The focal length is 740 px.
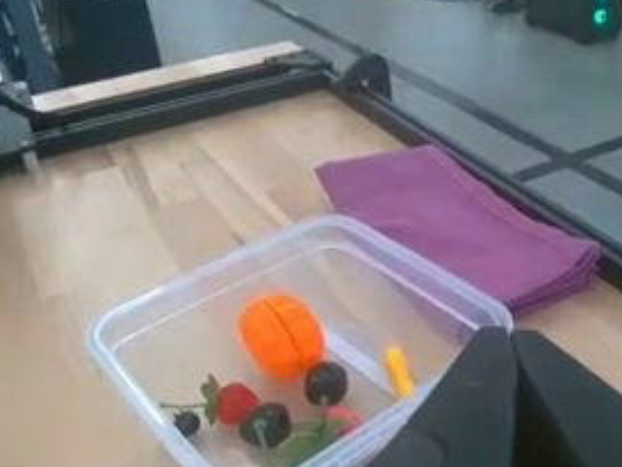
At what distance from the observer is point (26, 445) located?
0.436 meters

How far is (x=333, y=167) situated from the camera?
0.618 meters

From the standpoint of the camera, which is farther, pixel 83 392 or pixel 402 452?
pixel 83 392

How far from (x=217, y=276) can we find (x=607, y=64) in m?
3.102

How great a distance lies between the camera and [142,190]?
0.685 m

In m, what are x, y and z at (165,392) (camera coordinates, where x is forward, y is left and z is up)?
(0.425, 0.078, -0.088)

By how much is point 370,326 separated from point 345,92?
0.394 m

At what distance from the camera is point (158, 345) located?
0.420m

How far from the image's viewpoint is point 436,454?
66mm

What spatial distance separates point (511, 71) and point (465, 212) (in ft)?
9.151

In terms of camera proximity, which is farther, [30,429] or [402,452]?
[30,429]

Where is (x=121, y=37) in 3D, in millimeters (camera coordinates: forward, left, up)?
(2499, 584, 624)

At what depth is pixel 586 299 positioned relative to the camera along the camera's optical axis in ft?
1.544

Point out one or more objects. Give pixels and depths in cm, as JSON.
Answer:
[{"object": "purple cloth", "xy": [463, 222], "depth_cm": 54.9}, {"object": "tupperware", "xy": [162, 333], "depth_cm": 42.2}, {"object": "orange ball", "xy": [279, 333], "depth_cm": 42.2}]

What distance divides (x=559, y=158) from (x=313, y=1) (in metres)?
2.297

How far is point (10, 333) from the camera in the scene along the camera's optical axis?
1.731 feet

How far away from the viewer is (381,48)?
11.653 ft
